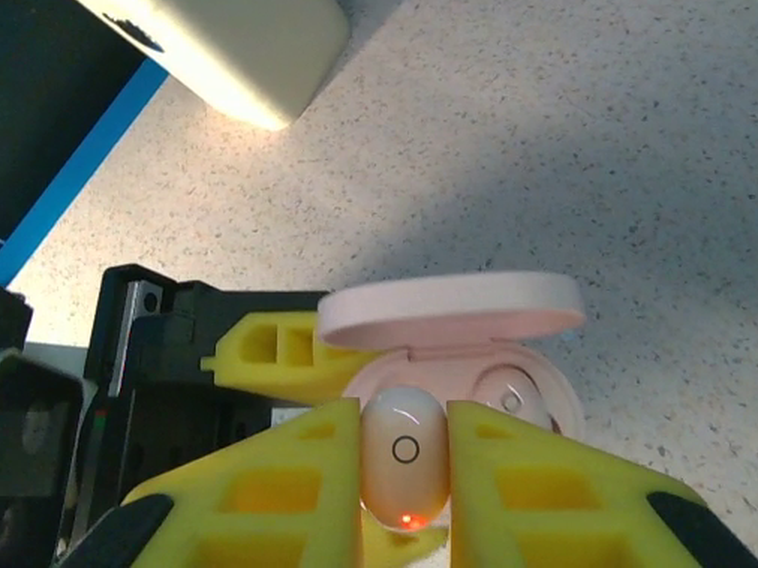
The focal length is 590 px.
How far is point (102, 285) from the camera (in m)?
0.175
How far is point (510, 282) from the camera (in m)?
0.116
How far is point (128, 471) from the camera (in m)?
0.149
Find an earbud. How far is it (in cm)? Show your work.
Location: (403, 421)
Endpoints: (405, 387), (405, 529)
Apparent size = 529 - 387 = 142 px
Physical size ≈ 2.0 cm
Depth = focal length * physical size / apparent size = 590 * 2.0 / 142 = 8.3 cm
